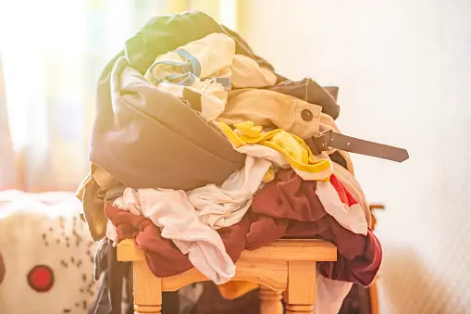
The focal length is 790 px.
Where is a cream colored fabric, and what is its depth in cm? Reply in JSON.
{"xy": [181, 229], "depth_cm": 118.1}
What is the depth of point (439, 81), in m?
1.517
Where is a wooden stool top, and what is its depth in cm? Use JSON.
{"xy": [248, 261], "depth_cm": 124.7}
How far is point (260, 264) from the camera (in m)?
1.248
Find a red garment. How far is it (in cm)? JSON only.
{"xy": [266, 228], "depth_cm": 120.4}
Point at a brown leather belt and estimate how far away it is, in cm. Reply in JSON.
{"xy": [355, 146], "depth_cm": 128.7}
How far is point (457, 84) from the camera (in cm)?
145.8
